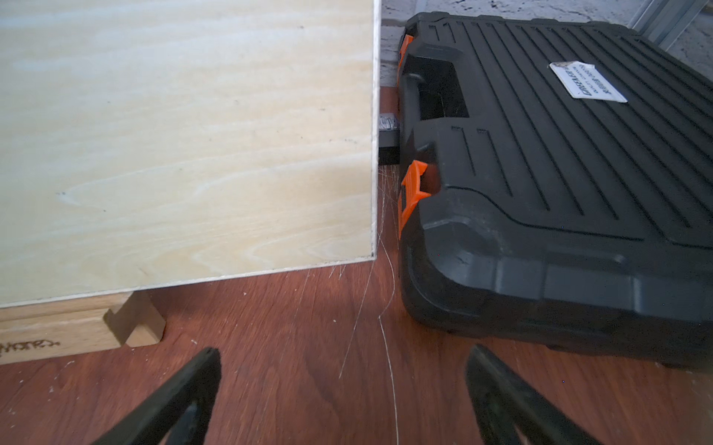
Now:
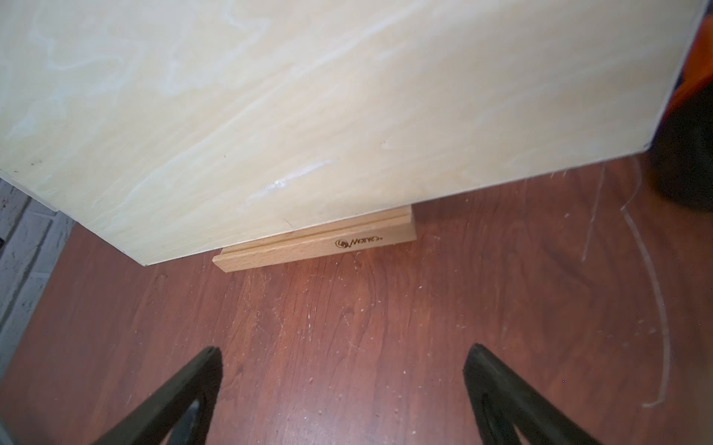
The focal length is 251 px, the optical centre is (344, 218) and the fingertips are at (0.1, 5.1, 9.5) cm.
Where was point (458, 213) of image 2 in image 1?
[230, 309]
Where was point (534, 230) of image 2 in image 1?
[301, 337]
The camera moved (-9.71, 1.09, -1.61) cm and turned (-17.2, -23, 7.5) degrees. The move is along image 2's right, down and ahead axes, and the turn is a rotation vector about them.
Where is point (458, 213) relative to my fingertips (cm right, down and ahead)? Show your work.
Match in image 1: (230, 309)
Lens distortion: small
With the camera's turn undone = (230, 309) rotated by (17.2, 23, -7.5) degrees = (348, 231)
Disparity in x = 348 − 458 = -110 px
Pixels from centre = 348 − 344 = 4 px
Depth = (focal length × move right − pixels from centre × move ahead) ÷ disparity = (251 × (-9.71) − 4 × (-1.61)) ÷ (-110) = (-2437.21 − (-6.44)) ÷ (-110) = -2430.77 ÷ (-110) = 22.1 cm
Right of the camera = (x − centre x) × depth ÷ focal length = (458 − 344) × 22.1 ÷ 251 = 10.0 cm
Down from the camera = (y − centre y) × depth ÷ focal length = (213 − 218) × 22.1 ÷ 251 = -0.4 cm
Offset = (right, down, depth) − fingertips = (10.0, -0.4, 22.1) − (0.1, 5.1, 9.5) = (9.9, -5.5, 12.6) cm
Between the fingers? no
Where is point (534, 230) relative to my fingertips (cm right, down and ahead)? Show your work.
Match in image 1: (301, 337)
Lens distortion: small
With the camera's turn undone = (301, 337) rotated by (17.2, 23, -7.5) degrees = (413, 253)
Disparity in x = 413 − 534 = -121 px
Pixels from centre = 413 − 344 = 69 px
Depth = (focal length × move right − pixels from centre × move ahead) ÷ disparity = (251 × (-9.71) − 69 × (-1.61)) ÷ (-121) = (-2437.21 − (-111.09)) ÷ (-121) = -2326.12 ÷ (-121) = 19.2 cm
Right of the camera ≈ 14.6 cm
Down from the camera ≈ 0.8 cm
Offset = (right, down, depth) − fingertips = (14.6, 0.8, 19.2) − (0.1, 5.1, 9.5) = (14.5, -4.3, 9.7) cm
Between the fingers? no
